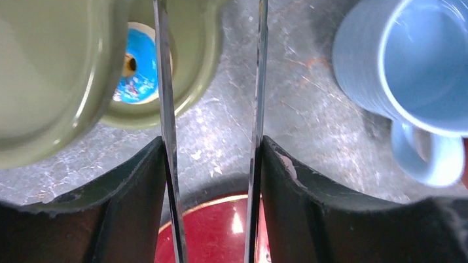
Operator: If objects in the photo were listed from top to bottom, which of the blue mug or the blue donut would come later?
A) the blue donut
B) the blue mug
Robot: A) the blue donut
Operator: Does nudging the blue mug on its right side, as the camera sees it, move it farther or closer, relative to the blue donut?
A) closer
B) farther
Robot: A) closer
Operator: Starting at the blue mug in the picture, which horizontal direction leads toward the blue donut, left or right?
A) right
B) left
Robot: B) left
